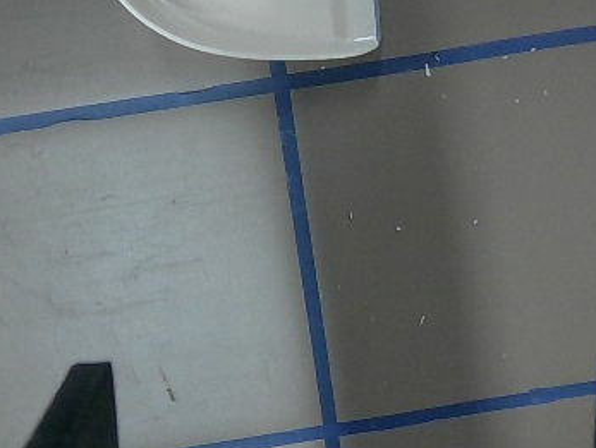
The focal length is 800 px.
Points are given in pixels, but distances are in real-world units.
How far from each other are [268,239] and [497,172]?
0.502ft

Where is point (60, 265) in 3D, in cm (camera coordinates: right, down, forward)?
(-15.2, 2.6, 51.7)

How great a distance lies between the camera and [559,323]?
54.3 cm

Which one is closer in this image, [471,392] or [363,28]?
[363,28]

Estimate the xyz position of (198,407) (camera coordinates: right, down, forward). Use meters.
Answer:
(-0.066, 0.122, 0.544)

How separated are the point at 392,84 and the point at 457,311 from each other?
0.515 ft

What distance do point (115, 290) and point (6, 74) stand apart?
0.152m

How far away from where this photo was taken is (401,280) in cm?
53.0

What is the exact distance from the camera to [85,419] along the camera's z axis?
4.91 inches

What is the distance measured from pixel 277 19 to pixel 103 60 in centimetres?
10.9

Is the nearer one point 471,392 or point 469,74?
point 469,74

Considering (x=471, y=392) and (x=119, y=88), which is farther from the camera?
(x=471, y=392)

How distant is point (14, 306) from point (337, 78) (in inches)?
9.98

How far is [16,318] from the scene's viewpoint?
1.718 ft

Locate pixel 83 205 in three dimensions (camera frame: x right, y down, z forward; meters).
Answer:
(-0.136, -0.012, 0.508)

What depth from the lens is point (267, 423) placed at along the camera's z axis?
55.0 cm

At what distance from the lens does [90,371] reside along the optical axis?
0.138m

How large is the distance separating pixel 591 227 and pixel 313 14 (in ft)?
0.751

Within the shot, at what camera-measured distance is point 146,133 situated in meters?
0.499

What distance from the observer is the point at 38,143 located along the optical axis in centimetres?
49.8

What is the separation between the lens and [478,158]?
513mm
